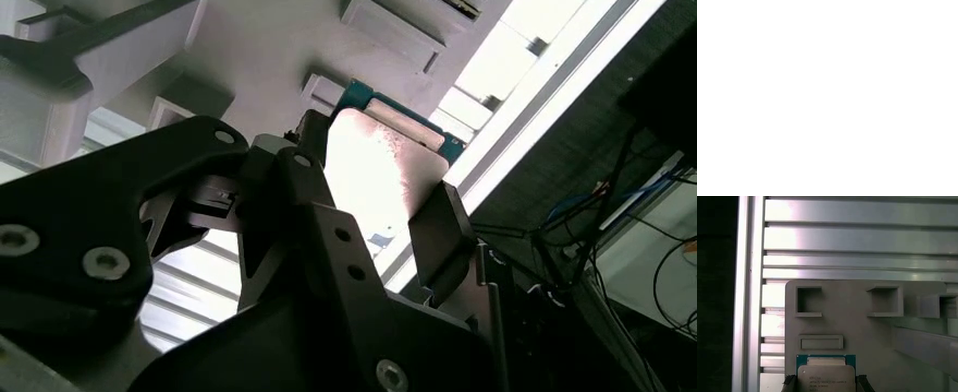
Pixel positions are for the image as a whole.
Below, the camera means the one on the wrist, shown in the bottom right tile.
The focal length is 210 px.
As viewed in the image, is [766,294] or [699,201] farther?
[699,201]

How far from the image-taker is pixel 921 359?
206 mm

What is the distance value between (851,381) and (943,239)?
0.250m

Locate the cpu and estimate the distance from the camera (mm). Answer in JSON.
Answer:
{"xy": [825, 389], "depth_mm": 148}

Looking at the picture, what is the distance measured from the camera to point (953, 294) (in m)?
0.245

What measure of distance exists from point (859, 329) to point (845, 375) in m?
0.127

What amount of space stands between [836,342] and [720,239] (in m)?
1.080

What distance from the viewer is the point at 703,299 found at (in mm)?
1060

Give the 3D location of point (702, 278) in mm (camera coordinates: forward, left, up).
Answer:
(1067, 679, 82)

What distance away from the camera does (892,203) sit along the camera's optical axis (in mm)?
296

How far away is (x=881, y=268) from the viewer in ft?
0.947

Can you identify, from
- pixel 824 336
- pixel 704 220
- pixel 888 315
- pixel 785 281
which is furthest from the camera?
pixel 704 220

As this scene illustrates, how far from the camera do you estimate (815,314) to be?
9.14 inches

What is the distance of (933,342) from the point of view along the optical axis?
18.4 centimetres

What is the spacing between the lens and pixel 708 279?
106.9 cm

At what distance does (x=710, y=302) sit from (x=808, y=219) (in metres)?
0.995

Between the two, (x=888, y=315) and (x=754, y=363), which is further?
(x=754, y=363)

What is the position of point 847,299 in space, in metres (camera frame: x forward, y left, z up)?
(0.275, -0.026, -0.007)
